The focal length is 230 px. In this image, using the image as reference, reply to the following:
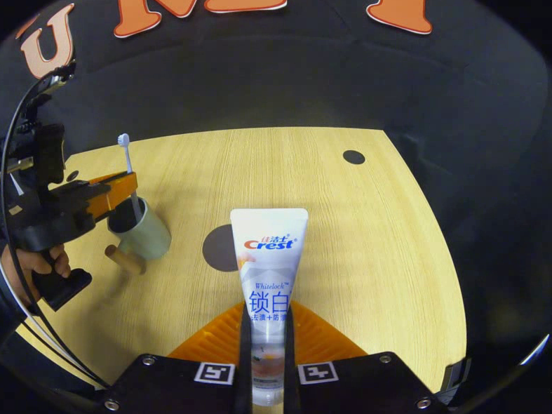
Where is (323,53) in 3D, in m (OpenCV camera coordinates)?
(0.091, -0.311, 0.311)

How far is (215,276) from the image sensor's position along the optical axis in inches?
12.07

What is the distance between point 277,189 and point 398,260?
254 millimetres

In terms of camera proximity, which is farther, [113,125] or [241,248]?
[113,125]

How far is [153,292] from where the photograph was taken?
28.6 cm

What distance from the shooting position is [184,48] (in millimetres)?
291

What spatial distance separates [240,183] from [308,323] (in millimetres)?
348

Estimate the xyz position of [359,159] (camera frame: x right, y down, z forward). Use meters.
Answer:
(0.182, -0.116, 0.458)

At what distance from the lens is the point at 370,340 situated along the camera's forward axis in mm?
236

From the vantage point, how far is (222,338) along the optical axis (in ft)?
0.312

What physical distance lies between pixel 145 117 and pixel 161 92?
0.102 meters

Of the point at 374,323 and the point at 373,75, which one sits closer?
the point at 374,323

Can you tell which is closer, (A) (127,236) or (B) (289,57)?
(A) (127,236)

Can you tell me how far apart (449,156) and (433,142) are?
0.066 m

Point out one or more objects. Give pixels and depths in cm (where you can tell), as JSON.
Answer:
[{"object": "toothbrush", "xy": [124, 143]}, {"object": "pale green cup", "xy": [146, 234], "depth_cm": 28.3}, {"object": "white toothpaste tube", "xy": [267, 259], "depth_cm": 11.4}, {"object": "dark round coaster", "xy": [219, 248], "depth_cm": 33.8}, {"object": "wooden desktop", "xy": [332, 231], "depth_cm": 35.3}]

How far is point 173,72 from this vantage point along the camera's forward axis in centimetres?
34.3

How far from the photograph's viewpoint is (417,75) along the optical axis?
1.020 feet

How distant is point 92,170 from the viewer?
1.572ft
